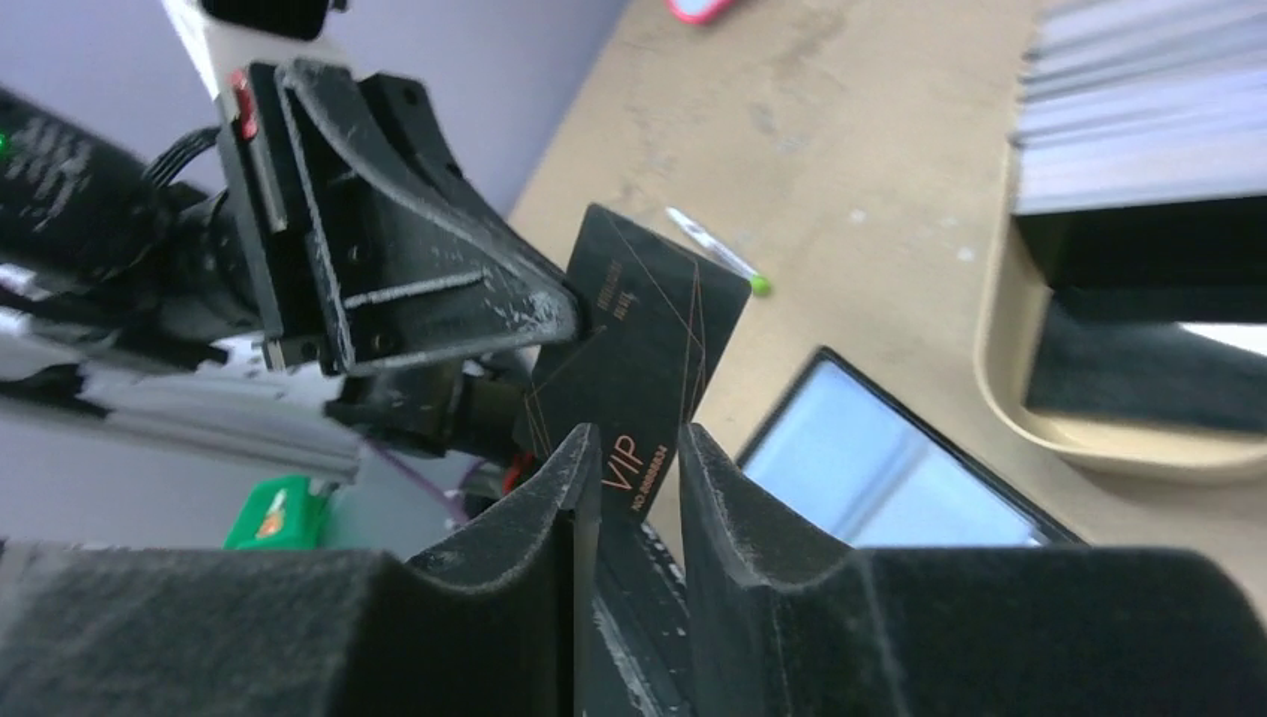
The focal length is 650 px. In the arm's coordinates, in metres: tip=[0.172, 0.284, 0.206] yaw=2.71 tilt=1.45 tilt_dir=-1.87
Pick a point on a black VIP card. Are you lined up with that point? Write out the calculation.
Black VIP card: pixel (643, 335)
Going straight down, the gripper lands at: (979, 558)
Offset right in the image: about -0.014 m
Offset up in the image: about 0.038 m
Image right, in the arm's axes = (cos(yaw), sin(yaw)) = (cos(2.71), sin(2.71)) = (-0.908, 0.418)
Image up, in the arm's axes = (-sin(yaw), cos(yaw)) = (-0.418, -0.908)
Move = offset right * image right + offset up * image up = -0.014 * (-0.908, 0.418) + 0.038 * (-0.418, -0.908) = (-0.003, -0.040) m
Goal = tip + move = (0.172, 0.284) + (-0.003, -0.040) = (0.169, 0.244) m
Length of the move = sqrt((-0.003)^2 + (-0.040)^2) = 0.040 m
Lined up (within 0.02 m)? 0.040 >= 0.02, so no
